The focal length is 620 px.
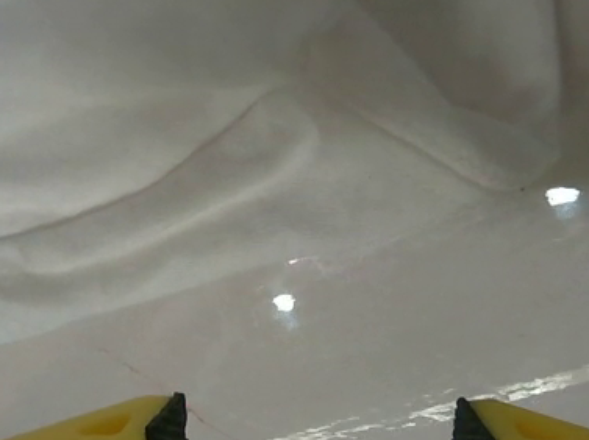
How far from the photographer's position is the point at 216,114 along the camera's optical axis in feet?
0.376

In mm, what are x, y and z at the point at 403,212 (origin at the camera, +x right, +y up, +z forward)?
(21, 1, 116)

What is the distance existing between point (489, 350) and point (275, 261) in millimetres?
50

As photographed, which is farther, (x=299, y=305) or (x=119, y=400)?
(x=119, y=400)

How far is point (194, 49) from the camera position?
0.353 ft

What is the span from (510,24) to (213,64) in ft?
0.164

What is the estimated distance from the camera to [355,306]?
0.134 meters

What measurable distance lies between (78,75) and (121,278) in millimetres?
52

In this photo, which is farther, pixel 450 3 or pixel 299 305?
pixel 299 305

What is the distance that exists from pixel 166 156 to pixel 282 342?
0.054 meters

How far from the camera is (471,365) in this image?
0.135 m

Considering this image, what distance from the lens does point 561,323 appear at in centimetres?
12.1

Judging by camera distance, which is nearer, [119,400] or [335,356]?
[335,356]

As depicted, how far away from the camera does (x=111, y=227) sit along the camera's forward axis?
13.9cm

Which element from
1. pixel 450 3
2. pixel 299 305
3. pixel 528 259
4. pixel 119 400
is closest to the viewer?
pixel 450 3

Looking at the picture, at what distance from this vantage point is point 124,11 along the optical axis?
0.107m

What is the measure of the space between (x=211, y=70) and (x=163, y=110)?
14 mm

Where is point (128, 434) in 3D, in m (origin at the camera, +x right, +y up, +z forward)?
(-0.020, -0.027, 0.077)

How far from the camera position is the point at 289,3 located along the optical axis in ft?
0.322

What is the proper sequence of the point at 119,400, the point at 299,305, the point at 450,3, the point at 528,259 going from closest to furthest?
the point at 450,3
the point at 528,259
the point at 299,305
the point at 119,400

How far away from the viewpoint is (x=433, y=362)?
138 millimetres

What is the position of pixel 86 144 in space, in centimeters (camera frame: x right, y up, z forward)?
(-4.3, 1.6, 12.7)

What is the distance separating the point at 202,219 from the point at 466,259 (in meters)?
0.055
